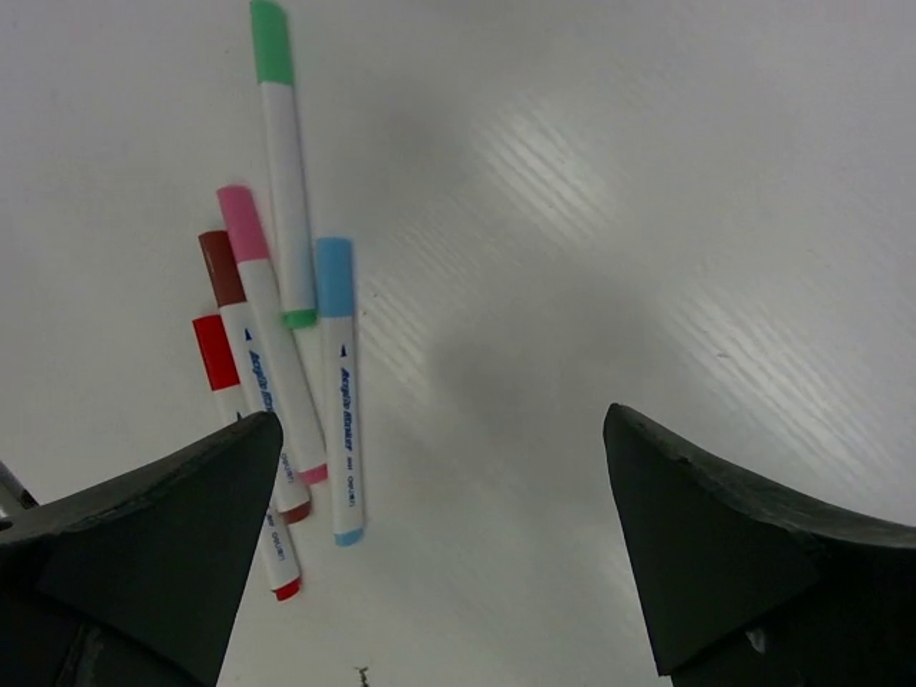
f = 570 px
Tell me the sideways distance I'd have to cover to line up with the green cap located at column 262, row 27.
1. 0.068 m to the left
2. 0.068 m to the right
1
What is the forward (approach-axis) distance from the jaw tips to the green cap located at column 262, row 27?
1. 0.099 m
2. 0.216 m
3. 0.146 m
3
